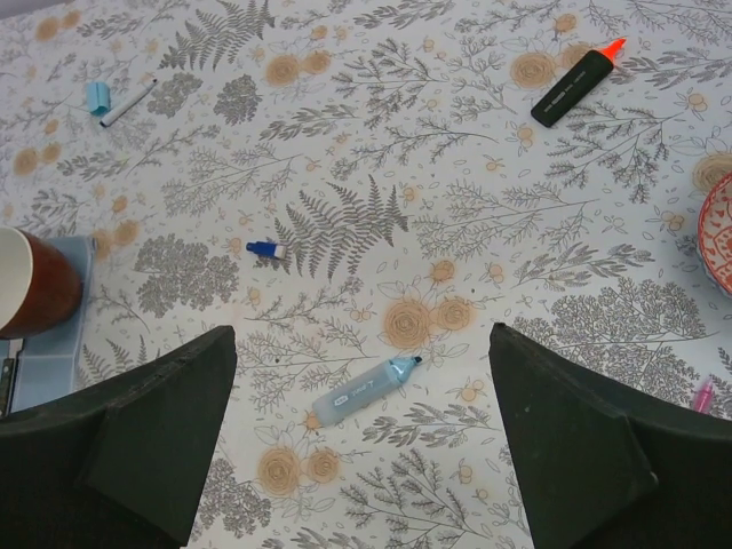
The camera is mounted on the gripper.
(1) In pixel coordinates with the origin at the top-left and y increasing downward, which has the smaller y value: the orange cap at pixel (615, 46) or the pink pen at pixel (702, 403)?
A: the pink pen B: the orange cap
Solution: B
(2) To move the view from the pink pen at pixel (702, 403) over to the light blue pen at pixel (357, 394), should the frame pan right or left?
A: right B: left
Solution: B
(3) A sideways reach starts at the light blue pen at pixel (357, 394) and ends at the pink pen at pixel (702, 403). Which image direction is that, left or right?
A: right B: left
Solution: A
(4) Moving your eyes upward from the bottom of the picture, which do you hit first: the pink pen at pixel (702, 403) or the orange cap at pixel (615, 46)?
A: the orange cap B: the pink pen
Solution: B
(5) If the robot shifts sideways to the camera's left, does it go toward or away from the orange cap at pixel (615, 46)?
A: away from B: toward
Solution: A
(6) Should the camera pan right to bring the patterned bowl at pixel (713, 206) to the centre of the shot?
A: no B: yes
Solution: B
